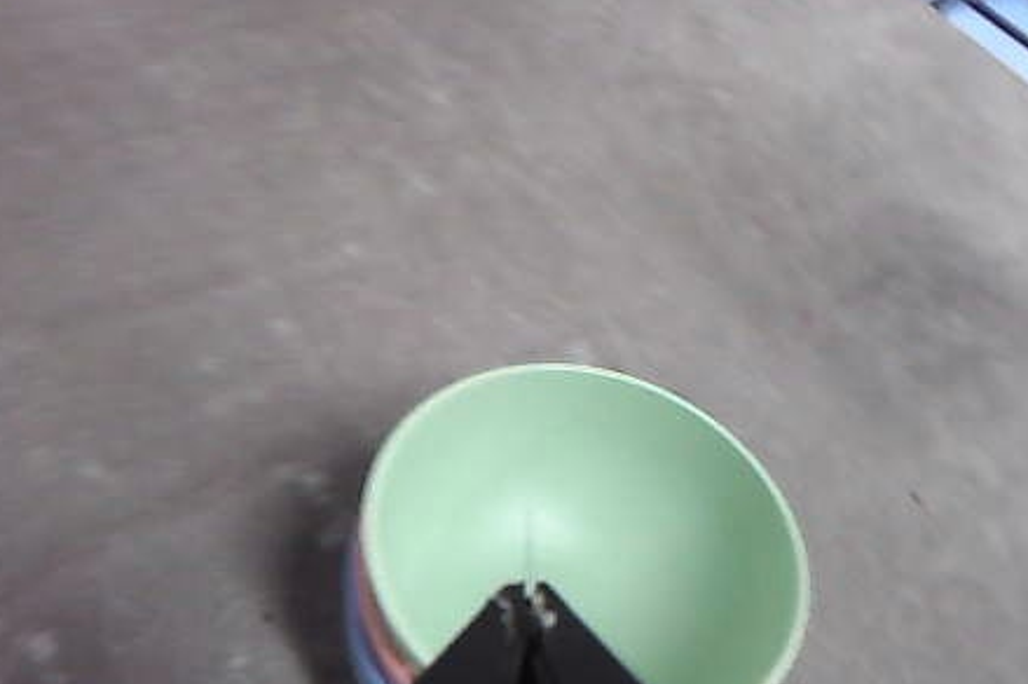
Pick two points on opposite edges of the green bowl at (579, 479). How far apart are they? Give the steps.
Real size ≈ 15.4 cm
Opposite edges: (369, 482), (806, 587)
Size in the image = √((806 - 369)² + (587 - 482)²) = 449 px
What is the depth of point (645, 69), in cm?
78.6
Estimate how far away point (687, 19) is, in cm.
85.3
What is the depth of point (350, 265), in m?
0.57
